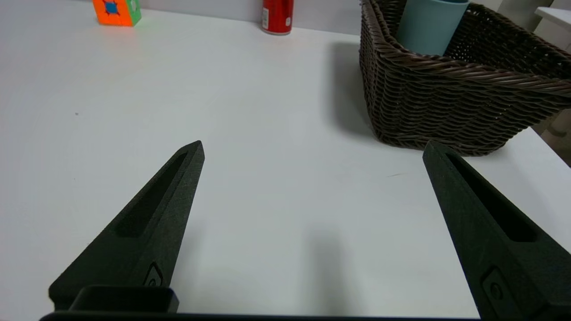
- Locate the basket and estimate the distance from the camera (inches). It may not be in the frame, in which case answer 'not visible'.
- (445, 103), 10 in
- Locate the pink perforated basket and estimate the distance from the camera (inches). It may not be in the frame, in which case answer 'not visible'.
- not visible
